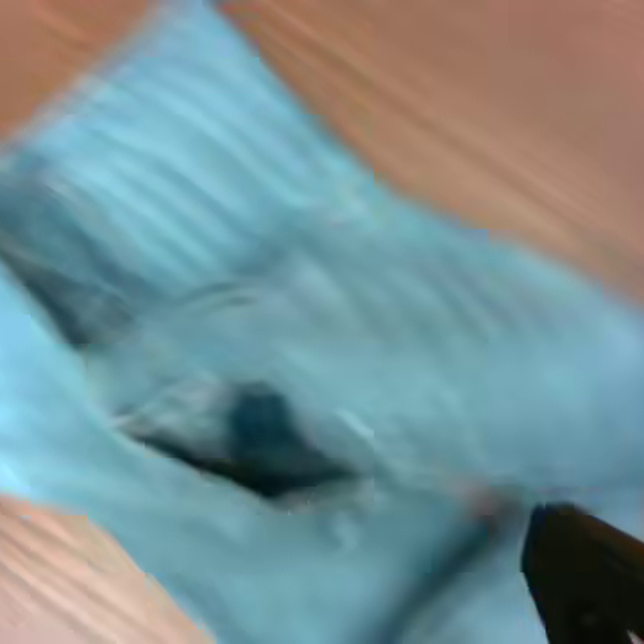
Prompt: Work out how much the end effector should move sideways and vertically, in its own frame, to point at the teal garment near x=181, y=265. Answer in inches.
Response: left by 2.1, then down by 2.5

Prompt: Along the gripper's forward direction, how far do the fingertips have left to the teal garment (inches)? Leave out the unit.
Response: 12.4

